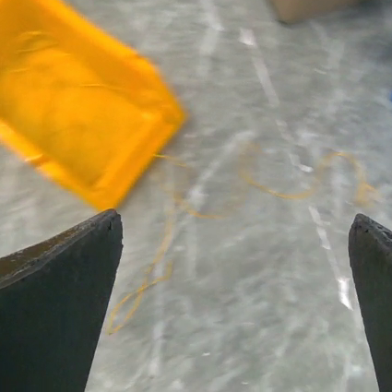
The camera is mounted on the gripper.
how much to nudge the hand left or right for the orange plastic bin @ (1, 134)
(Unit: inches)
Left: 7.1 in.

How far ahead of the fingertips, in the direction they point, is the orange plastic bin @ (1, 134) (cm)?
12.3 cm.

